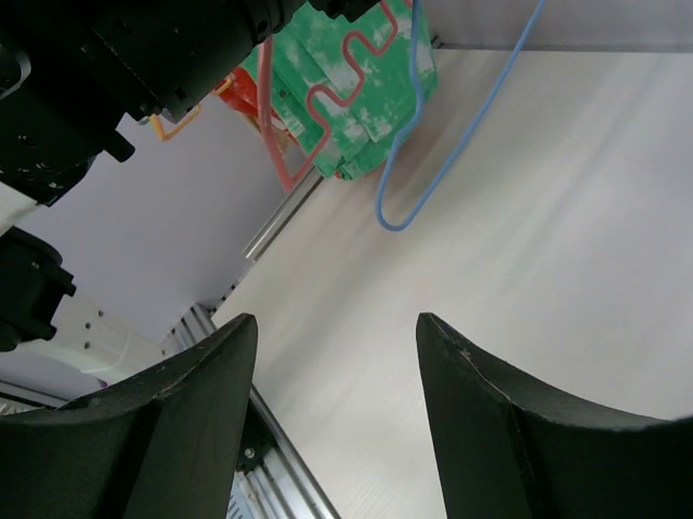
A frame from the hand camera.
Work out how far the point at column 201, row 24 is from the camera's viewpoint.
16.2 centimeters

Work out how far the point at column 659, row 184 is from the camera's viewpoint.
46.0 centimeters

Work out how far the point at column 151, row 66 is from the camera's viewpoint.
16.2 centimeters

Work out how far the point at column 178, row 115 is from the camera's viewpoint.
17.9 centimeters

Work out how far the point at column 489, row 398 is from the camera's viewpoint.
7.8 centimeters

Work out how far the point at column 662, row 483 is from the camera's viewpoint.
4.1 centimeters

